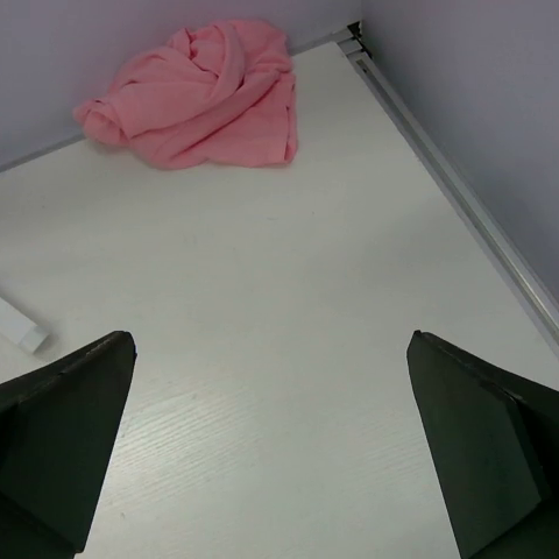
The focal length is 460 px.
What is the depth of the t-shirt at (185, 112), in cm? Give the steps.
Actual size ≈ 17.6 cm
Endpoints: (183, 29), (187, 168)
Size in the image = √((187 - 183)² + (168 - 29)²) = 139 px
Distance = focal length × actual size / size in the image = 460 × 17.6 / 139 = 58.2 cm
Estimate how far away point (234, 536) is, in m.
0.376
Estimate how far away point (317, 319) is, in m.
0.451
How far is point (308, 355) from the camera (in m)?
0.436
